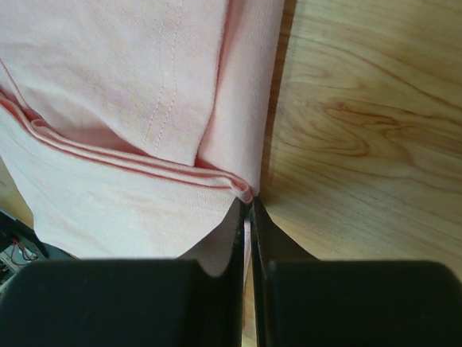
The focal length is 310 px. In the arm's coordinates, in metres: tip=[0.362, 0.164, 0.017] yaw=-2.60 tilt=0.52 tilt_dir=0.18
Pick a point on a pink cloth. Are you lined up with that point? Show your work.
Pink cloth: pixel (135, 78)
Where the gripper would land: (248, 206)
Gap right in the picture ≈ -0.049 m
Gap up in the picture ≈ 0.059 m
Picture right, in the arm's axes = (cos(yaw), sin(yaw)) = (cos(-2.60), sin(-2.60)) = (-0.857, -0.516)
Picture up, in the arm's axes = (-sin(yaw), cos(yaw)) = (0.516, -0.857)
Move = gap right · picture right + gap up · picture up = -0.049 · (-0.857, -0.516) + 0.059 · (0.516, -0.857) = (0.072, -0.025) m
Goal = tip + move = (0.362, 0.164) + (0.072, -0.025) = (0.434, 0.139) m
Length of the move = √(0.072² + (-0.025)²) = 0.076 m
Lined up (within 0.02 m)? 0.076 ≥ 0.02, so no
